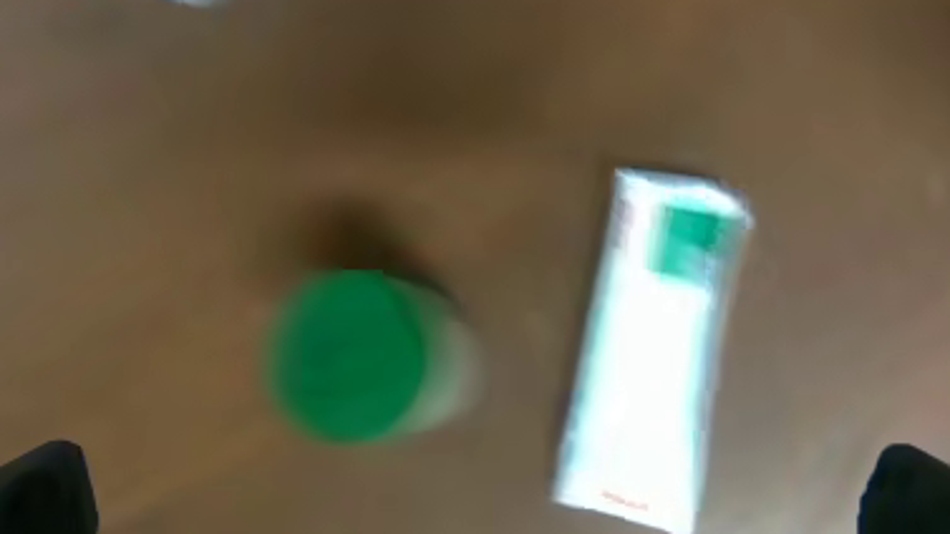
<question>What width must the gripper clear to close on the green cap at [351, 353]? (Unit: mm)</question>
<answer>58 mm</answer>
